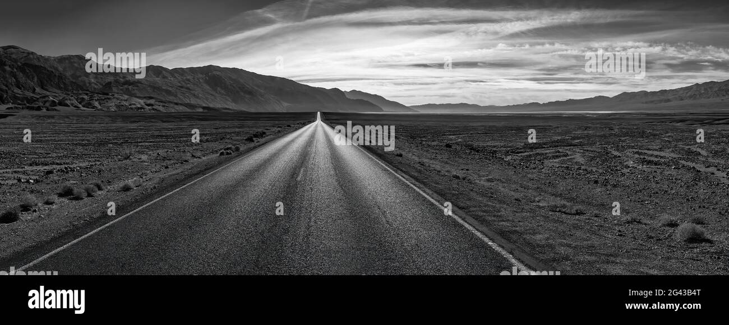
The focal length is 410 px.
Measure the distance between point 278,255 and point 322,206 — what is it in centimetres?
361

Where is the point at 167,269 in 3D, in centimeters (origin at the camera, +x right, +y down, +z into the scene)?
(-275, 150, 571)

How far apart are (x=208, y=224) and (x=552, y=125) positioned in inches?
2681

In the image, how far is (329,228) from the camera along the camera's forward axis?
7.88 metres

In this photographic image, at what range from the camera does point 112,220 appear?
8.74m

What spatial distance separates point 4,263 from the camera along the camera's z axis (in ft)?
20.7

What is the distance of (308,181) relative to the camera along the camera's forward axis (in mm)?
13461

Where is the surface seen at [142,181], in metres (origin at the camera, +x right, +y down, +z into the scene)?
(-7.95, 0.67, 14.70)

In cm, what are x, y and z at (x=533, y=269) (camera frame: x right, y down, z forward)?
(238, 151, 580)

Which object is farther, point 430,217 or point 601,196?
point 601,196

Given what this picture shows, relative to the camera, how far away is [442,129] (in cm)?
6059

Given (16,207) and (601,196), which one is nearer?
(16,207)

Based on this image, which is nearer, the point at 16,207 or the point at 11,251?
the point at 11,251

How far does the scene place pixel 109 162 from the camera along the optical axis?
2194 cm

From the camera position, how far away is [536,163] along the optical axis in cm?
2167

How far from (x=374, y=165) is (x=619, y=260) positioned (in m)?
12.1

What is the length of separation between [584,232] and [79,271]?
8.71 metres

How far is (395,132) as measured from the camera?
5256 cm

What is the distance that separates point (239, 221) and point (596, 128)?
5622cm

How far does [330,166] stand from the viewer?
1714cm

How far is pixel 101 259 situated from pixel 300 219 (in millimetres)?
3540

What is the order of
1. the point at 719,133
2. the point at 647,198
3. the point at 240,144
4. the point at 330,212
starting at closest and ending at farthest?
the point at 330,212, the point at 647,198, the point at 240,144, the point at 719,133
